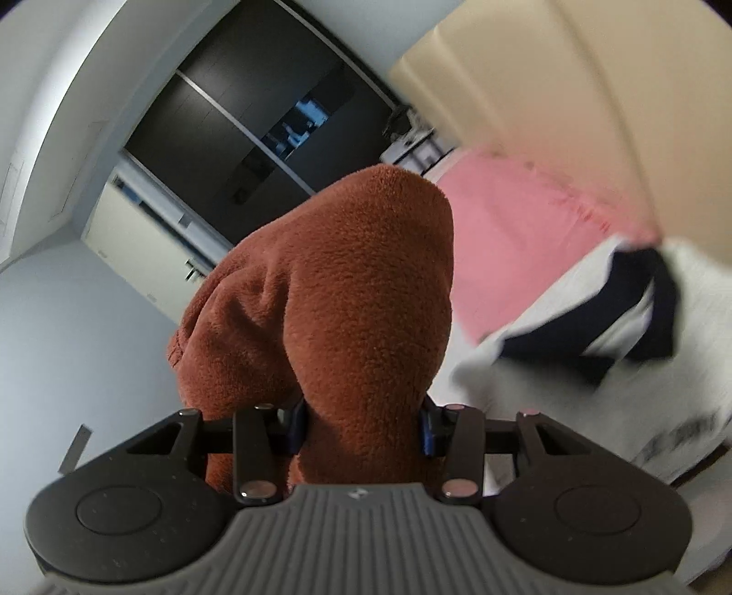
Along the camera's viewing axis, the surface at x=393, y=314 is 0.4 ft out.
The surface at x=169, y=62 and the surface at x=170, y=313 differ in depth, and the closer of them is the surface at x=169, y=62.
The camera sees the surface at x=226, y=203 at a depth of 8.2 ft.
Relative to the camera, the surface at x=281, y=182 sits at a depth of 8.0 ft.
